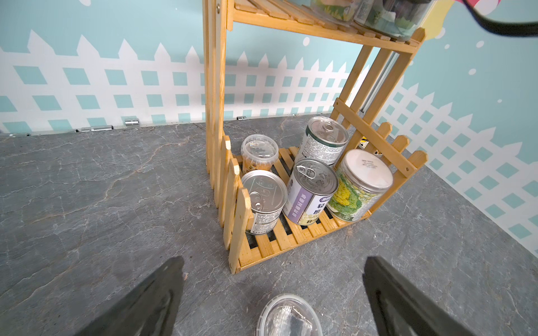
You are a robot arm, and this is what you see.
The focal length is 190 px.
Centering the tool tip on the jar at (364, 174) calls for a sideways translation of 0.149 m to the right.
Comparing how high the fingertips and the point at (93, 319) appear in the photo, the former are higher.
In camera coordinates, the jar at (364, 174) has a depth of 0.301 m.
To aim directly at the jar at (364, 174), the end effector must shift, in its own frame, down.
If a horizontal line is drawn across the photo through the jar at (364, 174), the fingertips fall below it.
